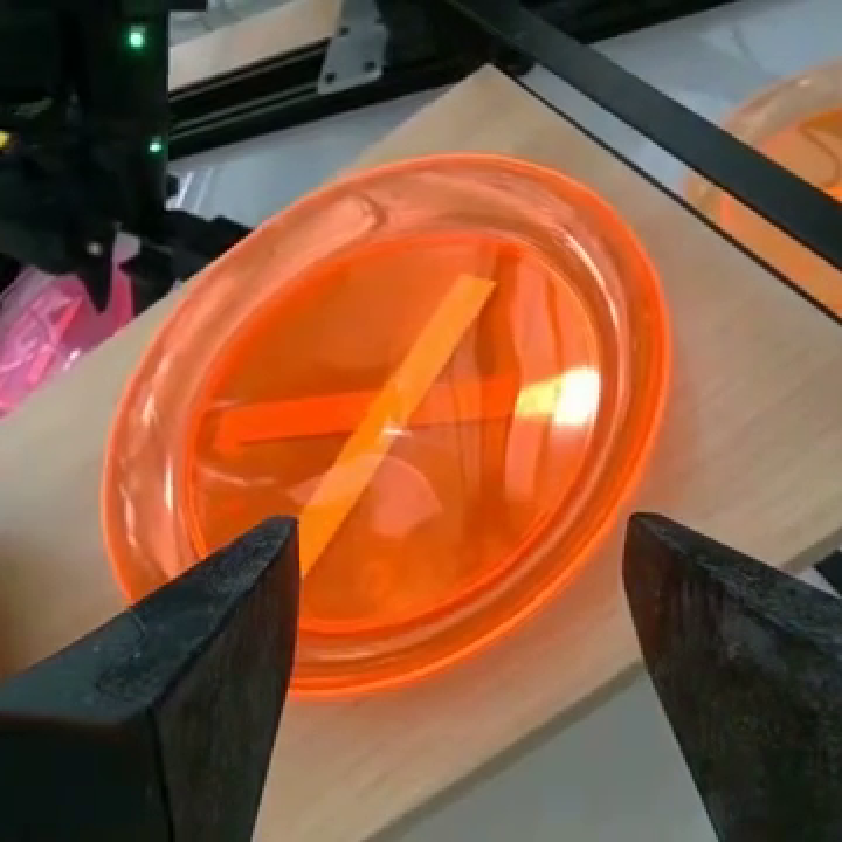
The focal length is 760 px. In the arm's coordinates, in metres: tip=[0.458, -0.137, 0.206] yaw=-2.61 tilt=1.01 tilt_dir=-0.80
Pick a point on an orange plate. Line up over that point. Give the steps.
Orange plate: pixel (396, 387)
Spot straight below the gripper: (553, 678)
Error right in the image ~ -0.032 m
Error up in the image ~ 0.082 m
Image right, in the arm's axes = (cos(yaw), sin(yaw)) = (cos(-2.61), sin(-2.61)) = (-0.862, -0.507)
Image up, in the arm's axes = (-sin(yaw), cos(yaw)) = (0.507, -0.862)
Move = error right * image right + error up * image up = -0.032 * (-0.862, -0.507) + 0.082 * (0.507, -0.862) = (0.069, -0.054) m
Goal = tip + move = (0.458, -0.137) + (0.069, -0.054) = (0.527, -0.191) m
Distance to move = sqrt(0.069**2 + (-0.054)**2) = 0.088 m
Lined up before the move (within 0.02 m)? 0.088 >= 0.02, so no
